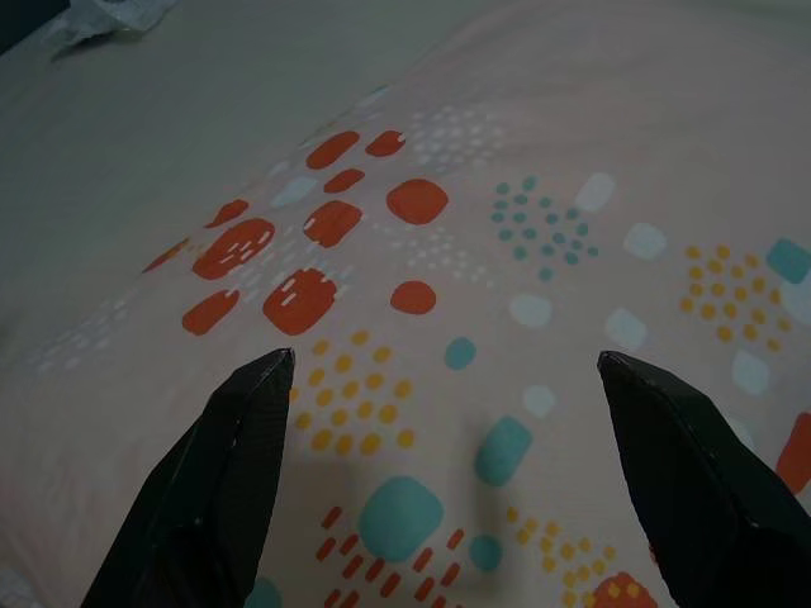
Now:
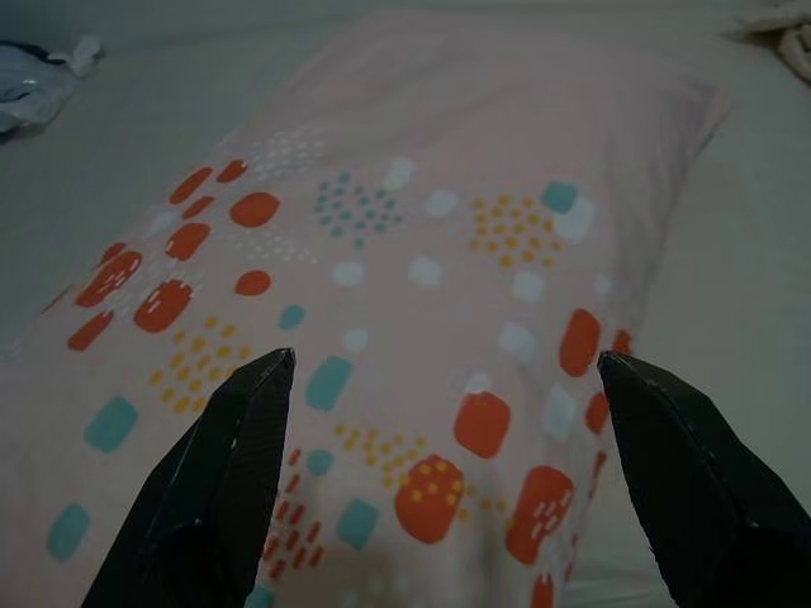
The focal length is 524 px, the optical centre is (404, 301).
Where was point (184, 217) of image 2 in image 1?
[326, 190]
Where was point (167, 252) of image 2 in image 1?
[306, 231]
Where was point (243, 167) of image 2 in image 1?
[400, 142]
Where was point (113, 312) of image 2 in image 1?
[238, 293]
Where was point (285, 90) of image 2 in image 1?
[447, 54]
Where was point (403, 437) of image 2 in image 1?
[590, 543]
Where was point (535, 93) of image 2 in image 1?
[763, 119]
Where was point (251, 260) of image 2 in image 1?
[412, 266]
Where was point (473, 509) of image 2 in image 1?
out of view
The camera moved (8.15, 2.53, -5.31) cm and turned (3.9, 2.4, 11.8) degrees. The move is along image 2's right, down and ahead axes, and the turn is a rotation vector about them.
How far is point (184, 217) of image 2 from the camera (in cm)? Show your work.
In image 1: (326, 190)
Lens distortion: small
Without the rotation = (326, 190) rotated by (-3.9, -2.4, -11.8) degrees = (287, 246)
Disparity in x = 287 - 184 = 103 px
Pixels from centre = 287 - 404 = -117 px
Depth = (focal length × move right - pixels from centre × move ahead) / disparity = (524 × 8.15 - (-117) × (-5.31)) / 103 = (4270.6 - 621.27) / 103 = 3649.33 / 103 = 35.4 cm
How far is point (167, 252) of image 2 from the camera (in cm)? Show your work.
In image 1: (306, 231)
Lens distortion: small
Without the rotation = (306, 231) rotated by (-3.9, -2.4, -11.8) degrees = (275, 290)
Disparity in x = 275 - 167 = 108 px
Pixels from centre = 275 - 404 = -129 px
Depth = (focal length × move right - pixels from centre × move ahead) / disparity = (524 × 8.15 - (-129) × (-5.31)) / 108 = (4270.6 - 684.99) / 108 = 3585.61 / 108 = 33.2 cm
